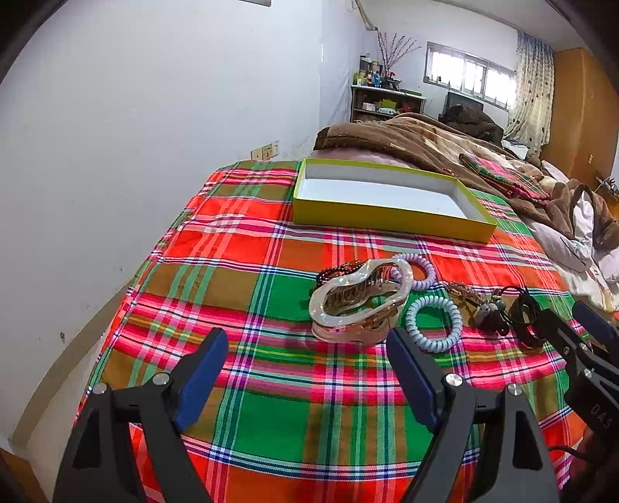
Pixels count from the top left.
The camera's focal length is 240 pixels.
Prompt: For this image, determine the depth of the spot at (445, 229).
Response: 26.0 cm

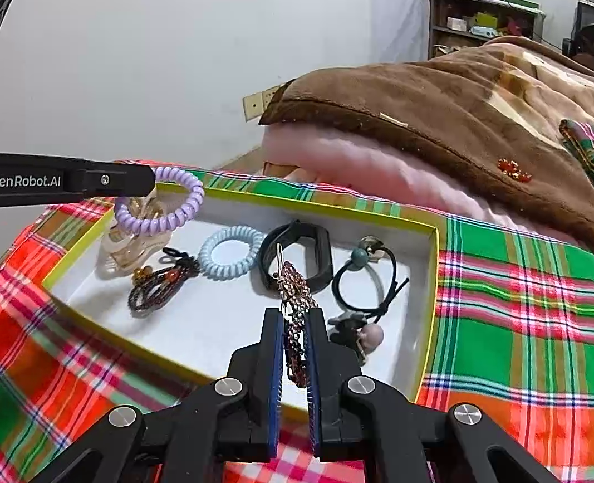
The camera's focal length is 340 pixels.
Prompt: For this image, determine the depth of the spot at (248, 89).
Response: 113.6 cm

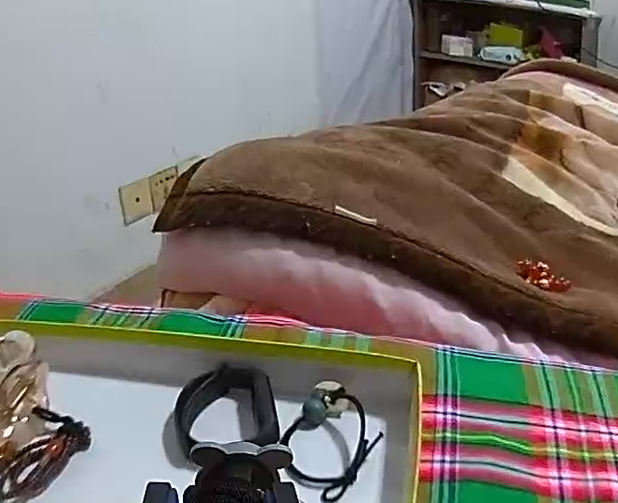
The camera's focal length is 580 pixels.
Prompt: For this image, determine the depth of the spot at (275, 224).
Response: 52.0 cm

